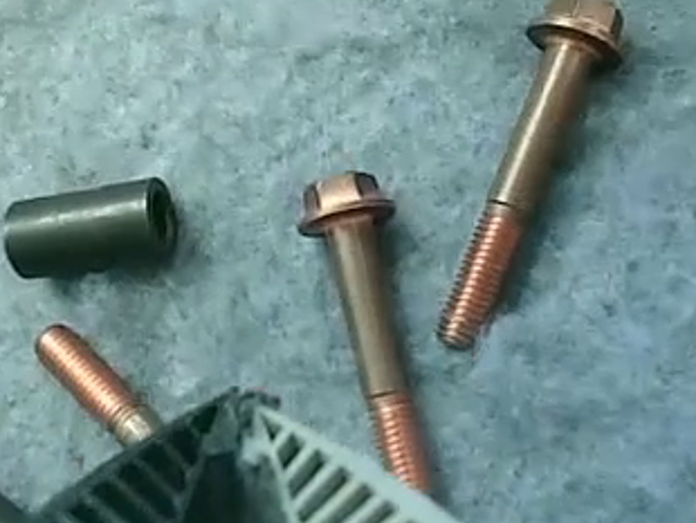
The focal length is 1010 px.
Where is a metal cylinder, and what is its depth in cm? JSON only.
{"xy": [120, 225], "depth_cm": 21.3}
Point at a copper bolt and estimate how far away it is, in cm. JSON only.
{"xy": [578, 34], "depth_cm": 20.1}
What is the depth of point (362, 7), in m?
0.227
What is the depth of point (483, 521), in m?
0.198
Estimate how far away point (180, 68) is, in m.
0.235
